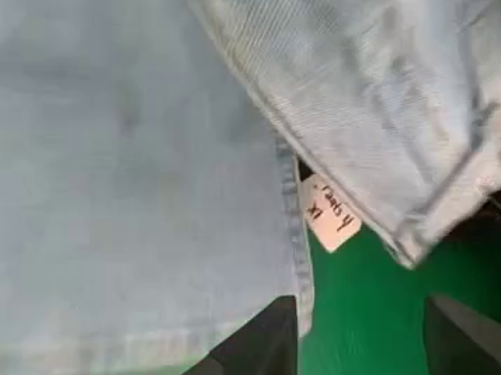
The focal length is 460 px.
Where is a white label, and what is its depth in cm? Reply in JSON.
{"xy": [329, 212], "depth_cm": 30.6}
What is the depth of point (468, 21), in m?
0.16
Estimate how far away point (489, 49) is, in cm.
16.8
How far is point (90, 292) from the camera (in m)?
0.22
